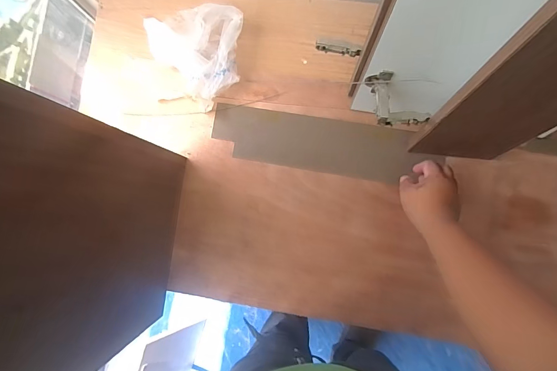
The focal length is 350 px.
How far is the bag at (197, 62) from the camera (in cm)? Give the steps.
Opposite edges: (205, 3), (205, 112)
Physical size: about 20.7 cm
Apparent size = 112 - 3 = 109 px
Distance from the camera = focal length * physical size / apparent size = 350 * 20.7 / 109 = 66.5 cm
